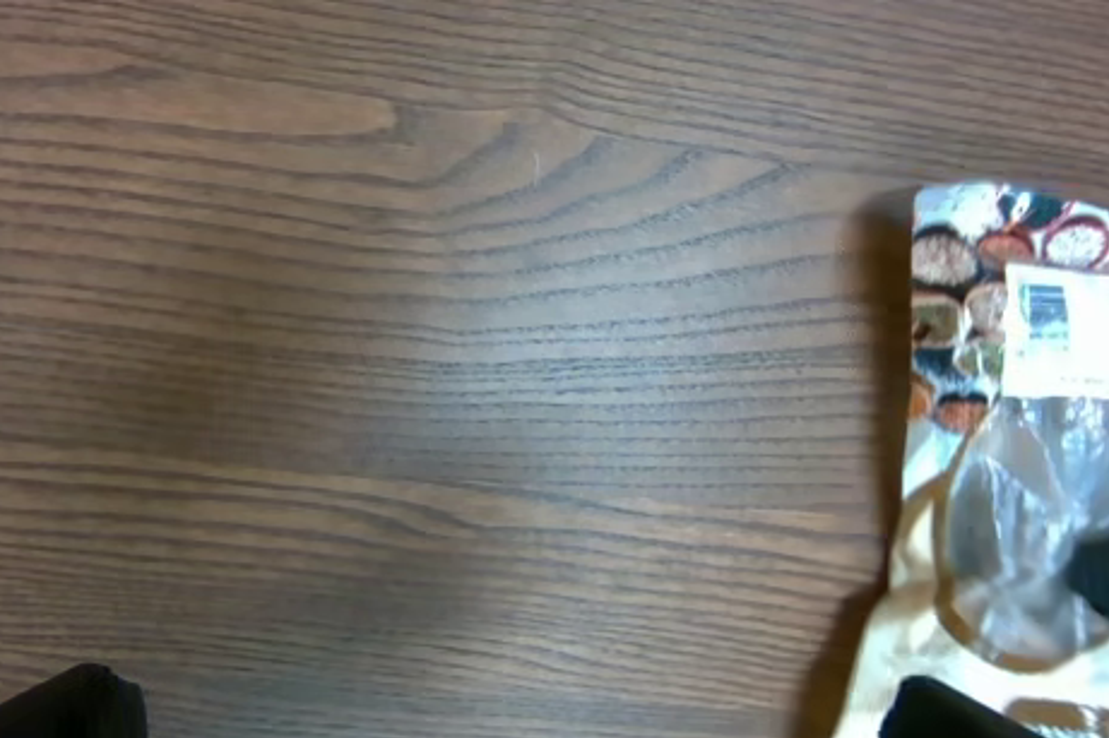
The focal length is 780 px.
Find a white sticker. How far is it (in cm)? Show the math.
Position in the image: (1078, 330)
Edge pixels: (1084, 397), (1088, 274)
Apparent size = √((1088 - 1084)² + (397 - 274)²) = 123 px
Physical size ≈ 4.1 cm
Distance from the camera = focal length × physical size / apparent size = 780 × 4.1 / 123 = 26.0 cm
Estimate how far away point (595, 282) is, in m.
0.26
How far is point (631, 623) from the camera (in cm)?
27.4
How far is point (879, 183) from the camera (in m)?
0.27
